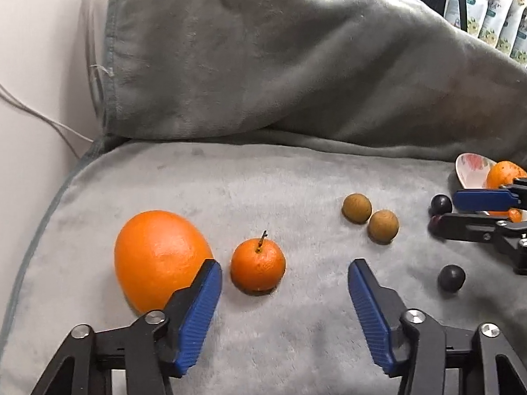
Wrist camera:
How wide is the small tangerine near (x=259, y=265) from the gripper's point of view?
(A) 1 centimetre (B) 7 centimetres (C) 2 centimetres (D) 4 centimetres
D
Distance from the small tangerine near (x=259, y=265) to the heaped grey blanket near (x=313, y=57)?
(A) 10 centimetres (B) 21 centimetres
B
